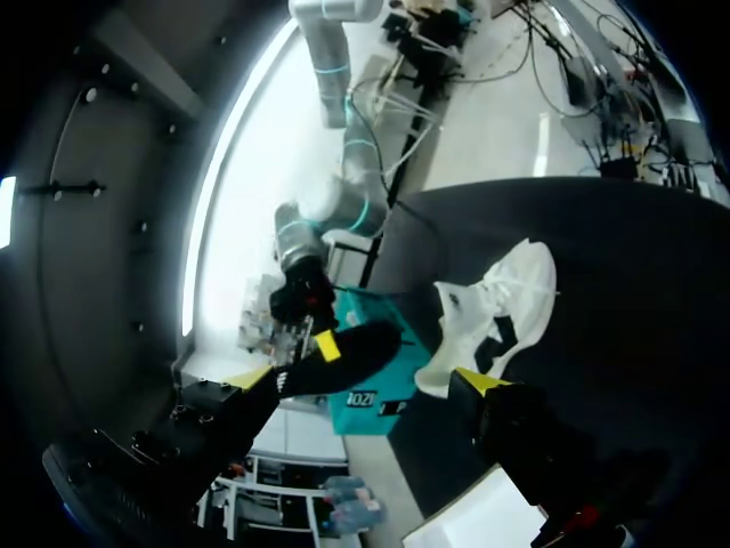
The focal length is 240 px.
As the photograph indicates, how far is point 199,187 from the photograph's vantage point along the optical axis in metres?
2.18

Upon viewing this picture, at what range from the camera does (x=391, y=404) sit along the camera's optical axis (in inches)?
20.83

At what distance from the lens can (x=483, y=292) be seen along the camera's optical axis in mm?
292

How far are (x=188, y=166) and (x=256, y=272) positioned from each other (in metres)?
1.77

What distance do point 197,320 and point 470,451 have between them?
3.97 meters

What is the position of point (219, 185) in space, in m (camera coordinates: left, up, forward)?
(1.982, 1.289, 2.635)

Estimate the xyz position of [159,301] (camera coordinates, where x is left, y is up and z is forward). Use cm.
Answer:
(299.6, -30.4, 251.9)

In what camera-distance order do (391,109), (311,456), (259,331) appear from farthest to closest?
(259,331)
(391,109)
(311,456)

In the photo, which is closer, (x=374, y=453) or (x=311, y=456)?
(x=374, y=453)

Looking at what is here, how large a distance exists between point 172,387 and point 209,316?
1.34 m

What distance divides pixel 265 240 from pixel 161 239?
155.3 centimetres

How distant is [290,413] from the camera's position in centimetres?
290.4

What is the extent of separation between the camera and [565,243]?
0.26 meters

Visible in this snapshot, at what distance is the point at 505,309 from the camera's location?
28.4 cm

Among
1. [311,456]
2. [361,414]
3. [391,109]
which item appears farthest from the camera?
[391,109]

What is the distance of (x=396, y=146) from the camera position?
10.105 ft

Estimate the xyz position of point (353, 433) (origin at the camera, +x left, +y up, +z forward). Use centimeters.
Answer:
(3.5, -40.1, 54.3)

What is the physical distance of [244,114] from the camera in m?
2.41

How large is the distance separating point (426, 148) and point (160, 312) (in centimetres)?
434.8

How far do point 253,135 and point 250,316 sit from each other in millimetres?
2574

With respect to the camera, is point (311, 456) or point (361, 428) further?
point (311, 456)

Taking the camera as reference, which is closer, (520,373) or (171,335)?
(520,373)

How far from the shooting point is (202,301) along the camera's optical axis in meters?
3.03
